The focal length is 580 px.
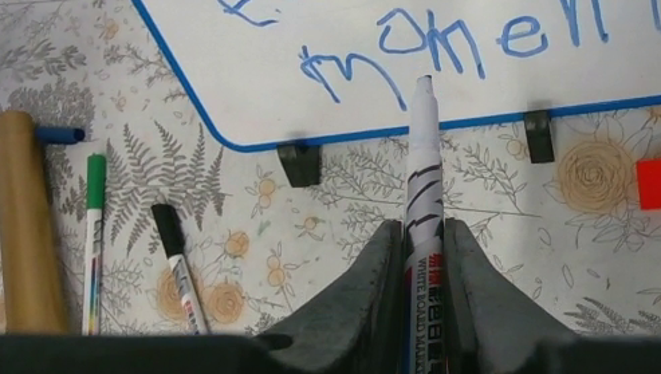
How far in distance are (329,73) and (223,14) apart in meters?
0.065

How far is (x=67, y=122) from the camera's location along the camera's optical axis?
1.658 feet

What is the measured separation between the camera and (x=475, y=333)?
77mm

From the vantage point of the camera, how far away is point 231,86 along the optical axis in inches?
14.12

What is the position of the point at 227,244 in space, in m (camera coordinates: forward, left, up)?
(0.414, 0.068, -0.039)

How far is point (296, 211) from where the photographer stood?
392 millimetres

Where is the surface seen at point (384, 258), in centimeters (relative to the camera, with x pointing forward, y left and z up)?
(11.4, -1.1, -1.4)

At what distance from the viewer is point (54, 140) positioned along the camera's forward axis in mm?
500

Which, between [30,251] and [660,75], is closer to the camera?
[660,75]

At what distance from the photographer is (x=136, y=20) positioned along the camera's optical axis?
19.18 inches

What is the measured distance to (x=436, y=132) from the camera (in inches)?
6.25

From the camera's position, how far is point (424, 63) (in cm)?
30.4

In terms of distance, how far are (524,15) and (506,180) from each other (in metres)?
0.100

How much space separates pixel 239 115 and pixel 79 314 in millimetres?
211

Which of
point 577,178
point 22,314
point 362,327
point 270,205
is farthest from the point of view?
point 22,314

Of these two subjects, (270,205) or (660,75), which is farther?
(270,205)

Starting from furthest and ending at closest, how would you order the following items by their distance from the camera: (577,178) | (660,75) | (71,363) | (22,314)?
(22,314), (577,178), (660,75), (71,363)

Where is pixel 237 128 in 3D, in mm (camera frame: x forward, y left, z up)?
(380, 57, 38)

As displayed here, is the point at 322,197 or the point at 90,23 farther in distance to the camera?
the point at 90,23

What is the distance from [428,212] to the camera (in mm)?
138

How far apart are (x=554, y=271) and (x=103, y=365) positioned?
0.305m

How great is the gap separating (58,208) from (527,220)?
36.9 centimetres

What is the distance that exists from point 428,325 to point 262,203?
0.298m
